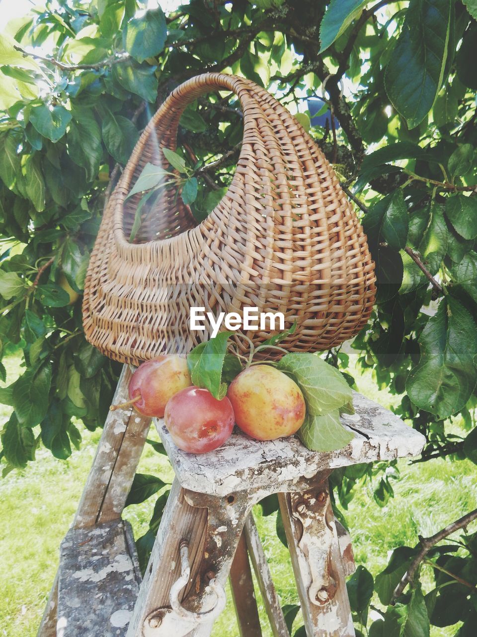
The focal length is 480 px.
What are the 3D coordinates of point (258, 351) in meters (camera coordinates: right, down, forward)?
(0.02, 0.04, 0.52)

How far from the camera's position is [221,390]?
0.45 m

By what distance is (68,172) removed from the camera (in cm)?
98

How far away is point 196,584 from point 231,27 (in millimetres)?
1152

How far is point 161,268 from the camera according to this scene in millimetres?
603

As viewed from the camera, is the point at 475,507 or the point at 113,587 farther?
the point at 475,507

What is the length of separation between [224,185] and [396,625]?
91 cm

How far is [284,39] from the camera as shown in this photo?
1.19m

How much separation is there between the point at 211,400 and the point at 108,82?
721mm

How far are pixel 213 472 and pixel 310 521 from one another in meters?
0.22

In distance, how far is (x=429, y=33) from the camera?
22.5 inches

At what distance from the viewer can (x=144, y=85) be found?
2.76 feet

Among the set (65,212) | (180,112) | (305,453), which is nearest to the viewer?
(305,453)

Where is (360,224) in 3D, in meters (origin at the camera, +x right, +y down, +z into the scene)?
(0.15, -0.11, 0.59)

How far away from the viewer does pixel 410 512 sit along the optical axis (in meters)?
1.92

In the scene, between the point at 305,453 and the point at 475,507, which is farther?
the point at 475,507

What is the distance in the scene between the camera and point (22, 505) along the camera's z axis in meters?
2.09

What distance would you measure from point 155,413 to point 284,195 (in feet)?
0.88

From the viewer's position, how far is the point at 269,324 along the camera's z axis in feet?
1.66

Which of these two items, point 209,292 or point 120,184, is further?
point 120,184

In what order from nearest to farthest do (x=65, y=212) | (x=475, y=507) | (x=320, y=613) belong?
(x=320, y=613) < (x=65, y=212) < (x=475, y=507)

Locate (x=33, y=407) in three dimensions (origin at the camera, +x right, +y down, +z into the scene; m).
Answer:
(-0.42, 0.18, 0.98)

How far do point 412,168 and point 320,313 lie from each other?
0.76 metres
